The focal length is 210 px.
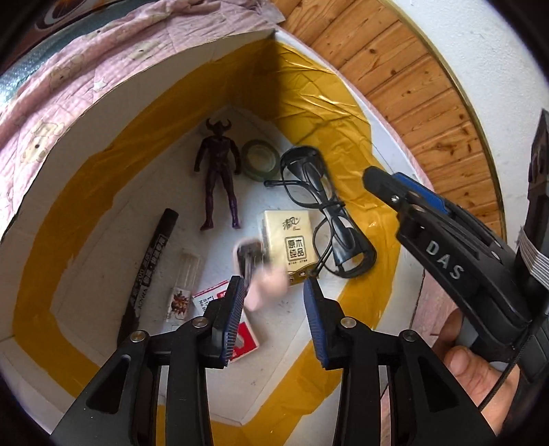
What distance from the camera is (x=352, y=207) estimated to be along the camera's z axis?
257 mm

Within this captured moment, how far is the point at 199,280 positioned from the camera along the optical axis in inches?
6.95

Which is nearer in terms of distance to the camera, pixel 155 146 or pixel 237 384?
pixel 155 146

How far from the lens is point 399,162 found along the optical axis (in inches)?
6.85

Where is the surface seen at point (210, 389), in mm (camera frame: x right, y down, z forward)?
(-60, 158, 156)

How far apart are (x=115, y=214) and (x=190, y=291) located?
0.314 feet

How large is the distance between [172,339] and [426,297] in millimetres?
516

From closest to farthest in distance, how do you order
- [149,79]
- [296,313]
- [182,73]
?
[149,79], [182,73], [296,313]

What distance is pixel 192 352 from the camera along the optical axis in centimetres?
6.0

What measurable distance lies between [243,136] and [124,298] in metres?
0.201

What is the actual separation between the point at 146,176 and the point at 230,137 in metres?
0.096

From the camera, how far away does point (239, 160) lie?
0.206m

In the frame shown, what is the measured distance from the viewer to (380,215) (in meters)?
0.230

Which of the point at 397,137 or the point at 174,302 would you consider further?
the point at 397,137

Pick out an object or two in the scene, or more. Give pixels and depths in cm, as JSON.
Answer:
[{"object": "tape roll", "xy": [260, 160], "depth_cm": 22.4}, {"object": "pink clipper", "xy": [264, 274], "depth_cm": 18.5}, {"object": "pen", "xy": [150, 263], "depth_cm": 14.9}, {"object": "tissue pack", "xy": [291, 241], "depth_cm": 19.7}, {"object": "white box", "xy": [143, 78], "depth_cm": 7.2}]

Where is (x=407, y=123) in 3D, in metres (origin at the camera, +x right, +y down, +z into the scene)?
(0.334, -0.256, 0.400)

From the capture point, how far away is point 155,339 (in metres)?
0.068

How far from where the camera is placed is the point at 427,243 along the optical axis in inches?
2.71
